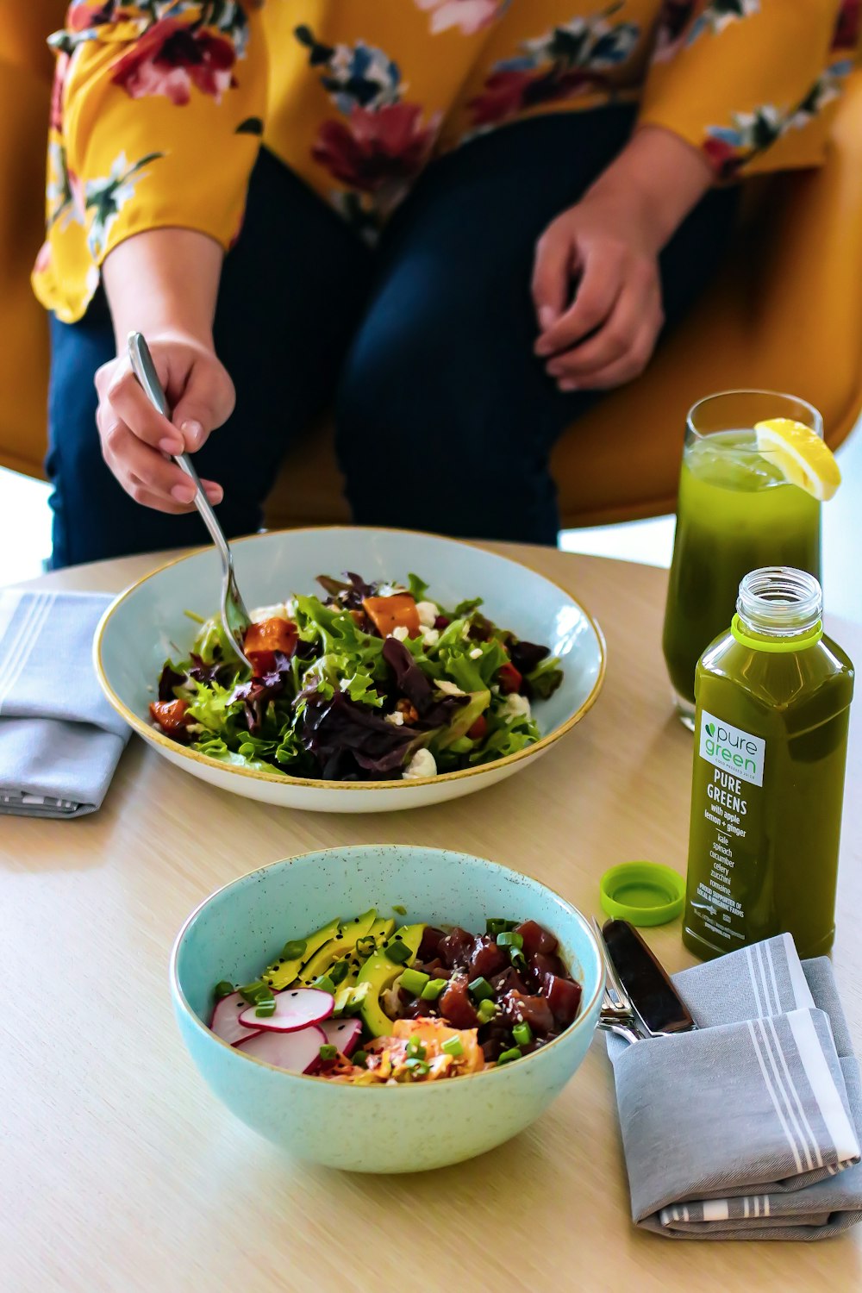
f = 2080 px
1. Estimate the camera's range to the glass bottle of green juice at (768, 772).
Close to 87.1 centimetres.
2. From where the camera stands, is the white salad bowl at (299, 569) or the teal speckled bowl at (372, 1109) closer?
The teal speckled bowl is nearer.
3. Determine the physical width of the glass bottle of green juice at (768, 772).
It's about 6.2 centimetres across.
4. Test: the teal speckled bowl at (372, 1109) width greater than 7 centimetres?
Yes.
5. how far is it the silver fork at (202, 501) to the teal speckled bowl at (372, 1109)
The distance is about 42.2 centimetres.
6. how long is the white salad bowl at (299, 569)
28.3 centimetres.
